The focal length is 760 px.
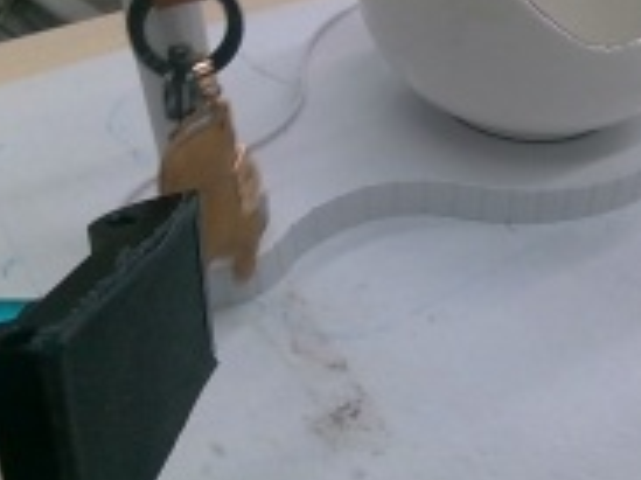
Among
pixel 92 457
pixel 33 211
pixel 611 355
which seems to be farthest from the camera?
pixel 33 211

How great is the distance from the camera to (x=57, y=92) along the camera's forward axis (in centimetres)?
34.3

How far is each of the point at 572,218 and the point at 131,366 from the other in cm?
21.8

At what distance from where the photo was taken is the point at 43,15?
1.699 metres

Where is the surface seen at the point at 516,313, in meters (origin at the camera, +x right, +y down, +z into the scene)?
(0.063, 0.024, 0.238)

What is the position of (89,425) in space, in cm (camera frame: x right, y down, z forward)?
(-2.1, 1.7, 7.4)

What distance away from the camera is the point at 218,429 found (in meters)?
0.215

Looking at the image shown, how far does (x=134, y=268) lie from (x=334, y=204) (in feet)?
0.597

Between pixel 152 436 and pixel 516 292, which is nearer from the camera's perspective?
pixel 152 436

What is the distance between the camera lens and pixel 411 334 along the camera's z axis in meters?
0.235

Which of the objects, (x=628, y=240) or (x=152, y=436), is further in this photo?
(x=628, y=240)

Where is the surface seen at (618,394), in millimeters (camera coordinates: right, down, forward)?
(87, 45, 214)

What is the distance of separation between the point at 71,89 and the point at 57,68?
0.022 m

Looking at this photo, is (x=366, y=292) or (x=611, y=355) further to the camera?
(x=366, y=292)

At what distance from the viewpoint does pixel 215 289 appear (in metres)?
0.242

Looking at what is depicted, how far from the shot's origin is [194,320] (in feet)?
0.328

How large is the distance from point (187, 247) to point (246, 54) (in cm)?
28.0

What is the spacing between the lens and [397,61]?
0.266m

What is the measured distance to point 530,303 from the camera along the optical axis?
0.791 ft

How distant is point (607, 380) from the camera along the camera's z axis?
21.7cm

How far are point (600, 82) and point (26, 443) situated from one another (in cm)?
21.2

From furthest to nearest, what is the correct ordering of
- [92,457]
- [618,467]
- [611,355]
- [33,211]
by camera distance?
[33,211] → [611,355] → [618,467] → [92,457]

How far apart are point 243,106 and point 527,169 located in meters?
0.123
